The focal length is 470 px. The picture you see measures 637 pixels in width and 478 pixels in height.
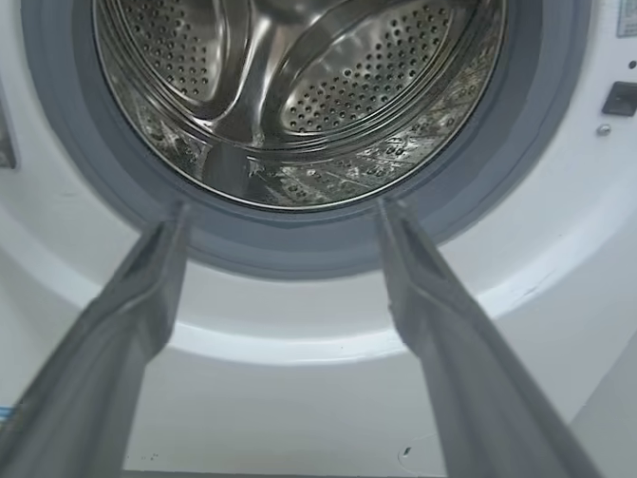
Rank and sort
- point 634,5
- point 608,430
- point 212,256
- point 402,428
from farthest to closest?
point 608,430
point 402,428
point 212,256
point 634,5

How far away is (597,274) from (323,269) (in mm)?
211

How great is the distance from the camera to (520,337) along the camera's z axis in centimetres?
41.6

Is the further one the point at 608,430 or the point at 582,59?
the point at 608,430

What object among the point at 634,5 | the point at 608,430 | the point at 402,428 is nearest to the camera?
the point at 634,5

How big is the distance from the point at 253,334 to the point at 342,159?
359 millimetres

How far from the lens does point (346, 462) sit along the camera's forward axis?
540 millimetres

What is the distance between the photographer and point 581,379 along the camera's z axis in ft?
1.524

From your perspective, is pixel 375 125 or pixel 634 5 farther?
pixel 375 125

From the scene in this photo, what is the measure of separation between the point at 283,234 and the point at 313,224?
32 millimetres

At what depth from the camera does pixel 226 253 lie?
1.211 ft

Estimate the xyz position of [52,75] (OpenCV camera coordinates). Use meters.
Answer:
(-0.165, -0.101, 0.272)

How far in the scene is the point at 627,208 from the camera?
340 mm

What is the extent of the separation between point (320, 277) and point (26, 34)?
0.870 ft

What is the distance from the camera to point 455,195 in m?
0.351

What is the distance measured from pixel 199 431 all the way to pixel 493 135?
1.287 ft

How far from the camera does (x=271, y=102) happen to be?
2.283 ft

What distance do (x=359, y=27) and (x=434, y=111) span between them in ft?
0.536

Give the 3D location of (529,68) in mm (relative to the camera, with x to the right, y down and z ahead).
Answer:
(136, -110, 299)

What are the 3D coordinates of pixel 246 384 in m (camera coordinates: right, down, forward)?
(-0.066, 0.131, 0.439)

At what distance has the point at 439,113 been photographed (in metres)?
0.659

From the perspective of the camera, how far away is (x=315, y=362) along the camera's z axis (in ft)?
1.390

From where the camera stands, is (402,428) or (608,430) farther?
(608,430)
